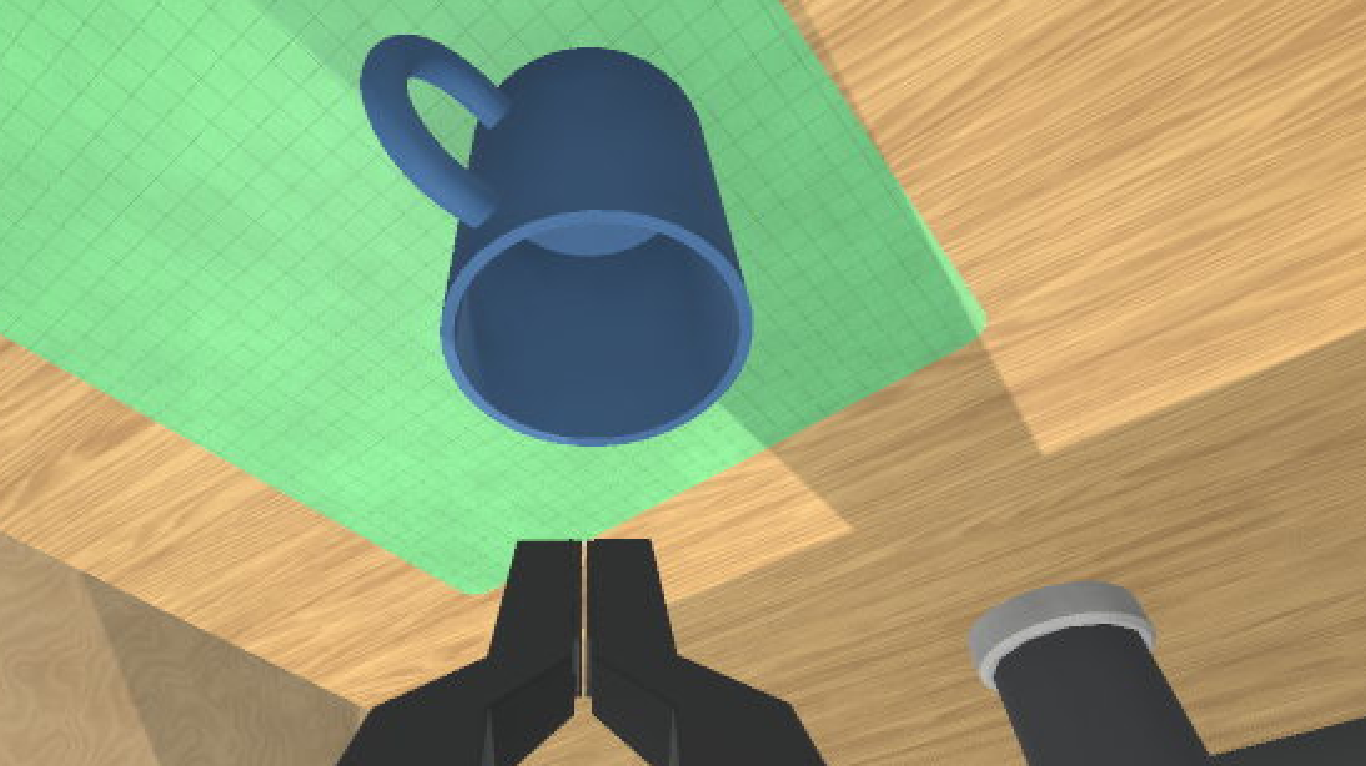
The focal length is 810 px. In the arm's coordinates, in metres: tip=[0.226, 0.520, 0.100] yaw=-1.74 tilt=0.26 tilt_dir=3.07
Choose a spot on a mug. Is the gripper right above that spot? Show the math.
Mug: at (588, 290)
Where the gripper would land: (574, 126)
Error right in the image ~ 0.003 m
Error up in the image ~ -0.046 m
Image right, in the arm's axes = (cos(yaw), sin(yaw)) = (cos(-1.74), sin(-1.74)) = (-0.168, -0.986)
Image up, in the arm's axes = (-sin(yaw), cos(yaw)) = (0.986, -0.168)
Move = error right * image right + error up * image up = 0.003 * (-0.168, -0.986) + (-0.046) * (0.986, -0.168) = (-0.046, 0.005) m
Target = tip + move = (0.226, 0.520) + (-0.046, 0.005) = (0.180, 0.525) m
Length of the move = sqrt((-0.046)**2 + 0.005**2) = 0.046 m
Lined up (within 0.02 m)? 0.046 >= 0.02, so no
